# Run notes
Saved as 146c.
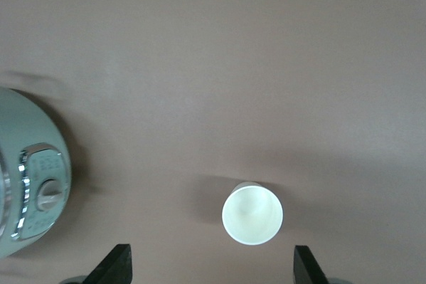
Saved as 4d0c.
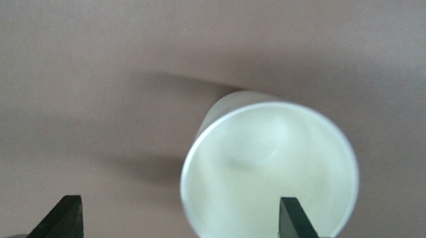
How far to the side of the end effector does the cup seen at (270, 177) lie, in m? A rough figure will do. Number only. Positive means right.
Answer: +0.05
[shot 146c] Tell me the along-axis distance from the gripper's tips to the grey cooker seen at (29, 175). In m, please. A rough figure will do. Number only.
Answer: 0.16
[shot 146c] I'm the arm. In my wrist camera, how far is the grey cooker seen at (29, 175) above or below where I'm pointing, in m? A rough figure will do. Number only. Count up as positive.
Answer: +0.03
